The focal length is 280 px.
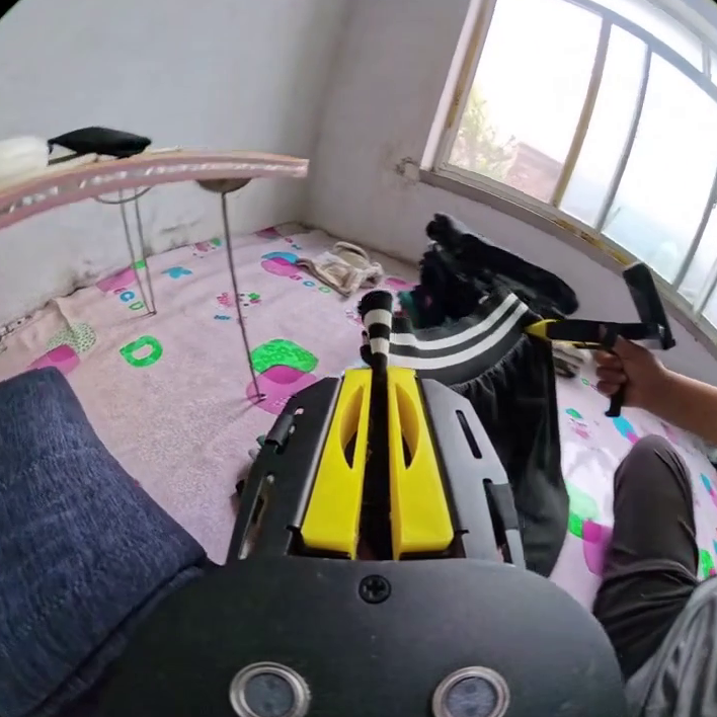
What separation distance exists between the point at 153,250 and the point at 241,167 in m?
0.876

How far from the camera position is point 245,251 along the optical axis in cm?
110.5

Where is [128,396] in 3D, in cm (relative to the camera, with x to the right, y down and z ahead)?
(-43.6, 6.5, 43.1)

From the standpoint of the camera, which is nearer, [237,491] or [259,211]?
[237,491]

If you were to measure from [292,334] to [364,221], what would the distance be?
110.5cm

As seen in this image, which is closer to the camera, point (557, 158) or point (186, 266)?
point (186, 266)

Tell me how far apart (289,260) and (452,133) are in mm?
1240

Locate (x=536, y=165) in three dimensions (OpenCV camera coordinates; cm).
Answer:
(101.7, -113.7, 123.8)

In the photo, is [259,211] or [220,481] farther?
[259,211]

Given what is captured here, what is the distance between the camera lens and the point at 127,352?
0.510m

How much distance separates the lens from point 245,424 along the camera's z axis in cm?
46.6

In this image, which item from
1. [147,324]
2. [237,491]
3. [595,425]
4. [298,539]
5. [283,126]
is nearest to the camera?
[298,539]

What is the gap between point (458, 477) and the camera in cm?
7.2

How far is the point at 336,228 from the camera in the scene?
160.5 cm

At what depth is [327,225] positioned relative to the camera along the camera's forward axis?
5.309 ft

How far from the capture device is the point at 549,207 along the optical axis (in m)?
1.265

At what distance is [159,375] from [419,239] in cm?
139.7

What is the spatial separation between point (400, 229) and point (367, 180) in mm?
337

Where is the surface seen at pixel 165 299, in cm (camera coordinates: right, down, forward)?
(-55.4, -17.6, 70.3)

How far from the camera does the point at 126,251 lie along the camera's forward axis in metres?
0.739

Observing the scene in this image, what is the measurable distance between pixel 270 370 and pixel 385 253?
117.9cm

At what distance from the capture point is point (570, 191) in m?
1.218

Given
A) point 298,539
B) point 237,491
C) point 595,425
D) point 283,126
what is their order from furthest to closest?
point 283,126
point 595,425
point 237,491
point 298,539
